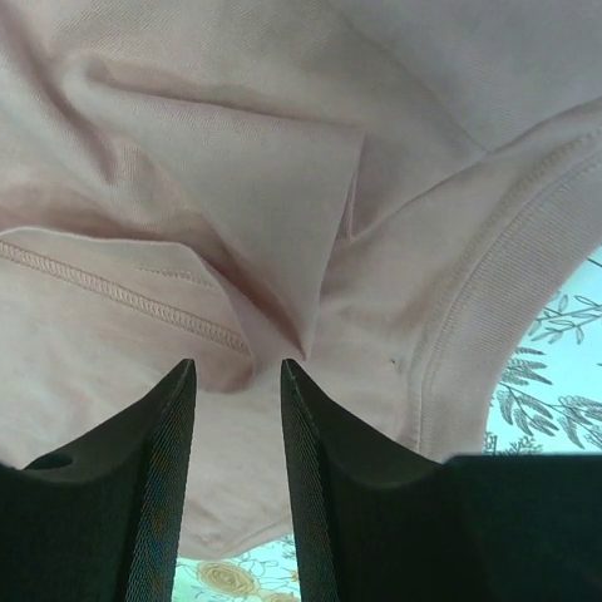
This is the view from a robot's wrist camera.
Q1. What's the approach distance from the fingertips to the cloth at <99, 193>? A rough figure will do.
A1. 5 cm

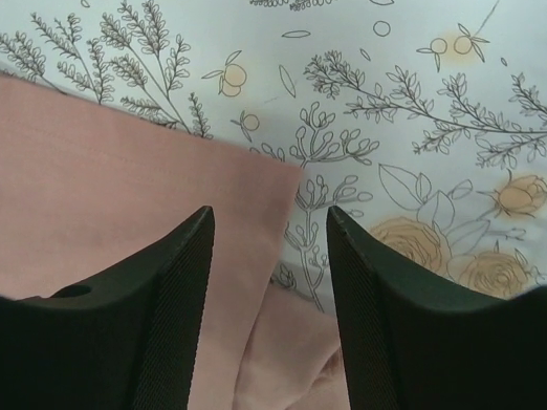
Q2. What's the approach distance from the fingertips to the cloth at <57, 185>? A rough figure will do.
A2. 3 cm

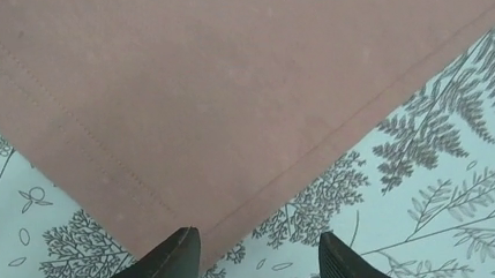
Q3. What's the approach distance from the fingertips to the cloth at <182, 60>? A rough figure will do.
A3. 6 cm

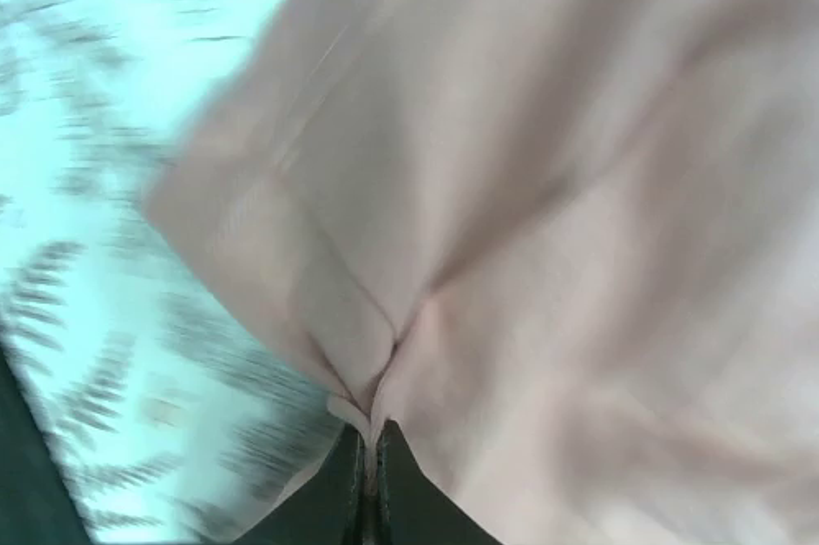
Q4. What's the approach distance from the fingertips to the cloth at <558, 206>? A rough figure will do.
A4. 3 cm

